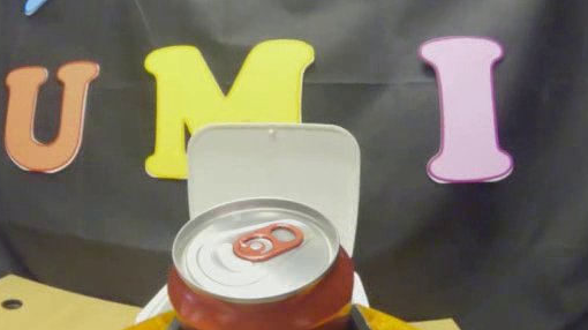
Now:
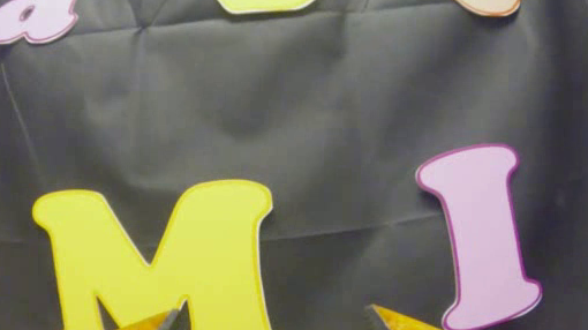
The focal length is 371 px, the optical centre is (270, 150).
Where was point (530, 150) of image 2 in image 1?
[520, 50]
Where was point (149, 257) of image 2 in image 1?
[225, 91]
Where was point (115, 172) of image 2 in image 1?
[208, 33]
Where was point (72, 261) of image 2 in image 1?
[170, 96]
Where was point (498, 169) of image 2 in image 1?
[485, 56]
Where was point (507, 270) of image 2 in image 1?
[485, 137]
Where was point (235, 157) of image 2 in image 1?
[292, 26]
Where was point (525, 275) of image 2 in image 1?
[499, 145]
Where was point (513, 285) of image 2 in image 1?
[489, 152]
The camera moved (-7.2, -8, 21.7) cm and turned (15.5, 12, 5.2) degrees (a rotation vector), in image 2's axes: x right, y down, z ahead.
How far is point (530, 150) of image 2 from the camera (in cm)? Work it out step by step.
In image 1: (520, 50)
Lens distortion: too large to triangulate
Estimated depth ~ 44.9 cm
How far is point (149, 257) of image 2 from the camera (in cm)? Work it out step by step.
In image 1: (225, 91)
Lens distortion: too large to triangulate
Estimated depth ~ 43.5 cm
